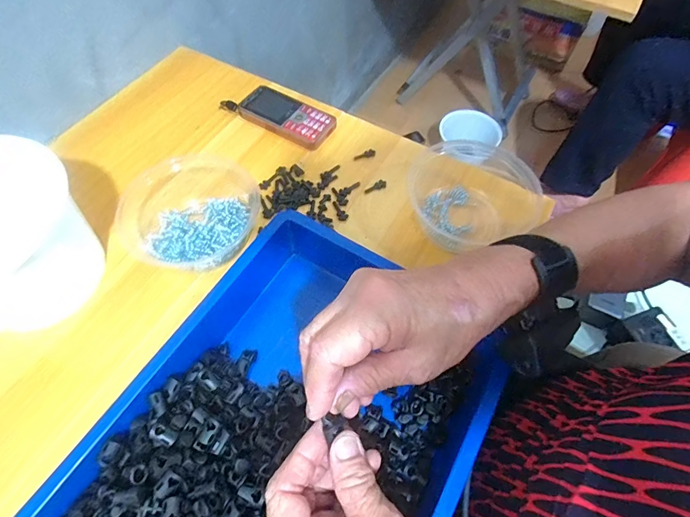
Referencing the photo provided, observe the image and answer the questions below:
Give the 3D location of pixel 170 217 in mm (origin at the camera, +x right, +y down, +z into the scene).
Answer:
(-195, -45, 435)

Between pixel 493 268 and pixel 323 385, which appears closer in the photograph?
pixel 323 385

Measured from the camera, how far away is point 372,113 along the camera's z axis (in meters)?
1.289

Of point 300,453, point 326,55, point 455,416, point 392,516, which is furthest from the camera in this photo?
point 326,55

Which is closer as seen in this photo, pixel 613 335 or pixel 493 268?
pixel 493 268

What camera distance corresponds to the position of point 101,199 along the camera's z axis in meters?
0.474

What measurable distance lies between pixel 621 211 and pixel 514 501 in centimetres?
23.3

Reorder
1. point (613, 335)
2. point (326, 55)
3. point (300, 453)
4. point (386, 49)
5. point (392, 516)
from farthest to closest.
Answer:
point (386, 49) → point (326, 55) → point (613, 335) → point (300, 453) → point (392, 516)

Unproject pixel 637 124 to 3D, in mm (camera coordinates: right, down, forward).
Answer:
(631, -288, 838)

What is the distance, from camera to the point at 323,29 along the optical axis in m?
0.963

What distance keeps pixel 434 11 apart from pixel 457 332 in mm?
1233

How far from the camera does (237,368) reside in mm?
353

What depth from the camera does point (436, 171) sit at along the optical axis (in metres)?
0.486

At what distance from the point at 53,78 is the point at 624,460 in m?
0.674

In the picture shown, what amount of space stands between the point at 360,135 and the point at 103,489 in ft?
1.491

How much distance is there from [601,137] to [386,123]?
0.641 m

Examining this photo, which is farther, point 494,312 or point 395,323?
point 494,312

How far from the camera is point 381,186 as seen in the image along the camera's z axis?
0.477 metres

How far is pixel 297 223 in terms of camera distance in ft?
1.237

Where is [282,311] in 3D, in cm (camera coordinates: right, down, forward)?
(-6.3, 5.3, 39.0)

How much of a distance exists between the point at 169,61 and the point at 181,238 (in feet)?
1.098

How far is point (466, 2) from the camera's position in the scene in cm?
109.5

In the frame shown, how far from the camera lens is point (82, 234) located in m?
0.389
